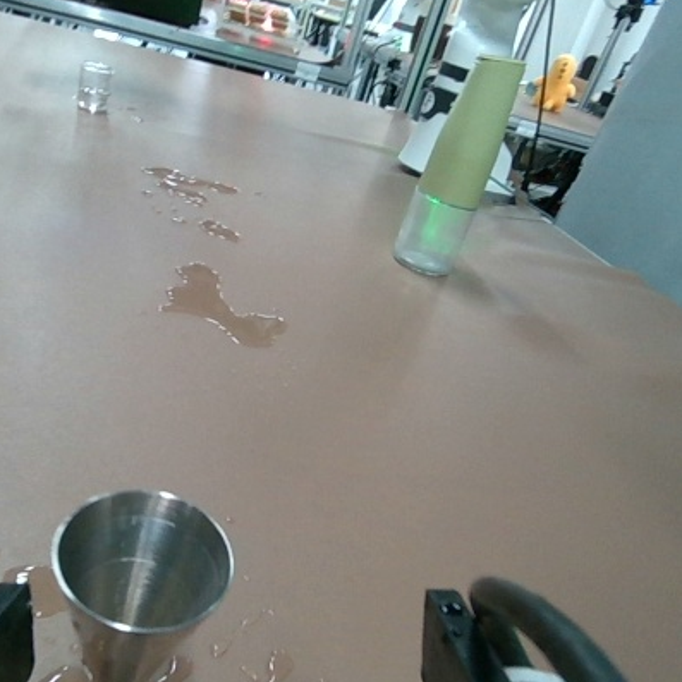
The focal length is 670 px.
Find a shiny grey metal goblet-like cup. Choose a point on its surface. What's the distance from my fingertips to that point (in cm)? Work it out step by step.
Where the fingertips would meet: pixel (228, 621), depth ≈ 16.4 cm
Shiny grey metal goblet-like cup: pixel (140, 560), depth ≈ 19.5 cm
Forward = object depth - fingertip depth = 19.5 - 16.4 = 3.1 cm
Right of the fingertips ≈ -2.8 cm
Down from the fingertips ≈ -0.6 cm
Total distance = sqrt(forward^2 + right^2 + down^2) = sqrt(3.1^2 + (-2.8)^2 + (-0.6)^2) = 4.2 cm
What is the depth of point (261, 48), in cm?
225.4
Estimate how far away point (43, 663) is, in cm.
26.8
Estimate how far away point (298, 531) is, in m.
0.37
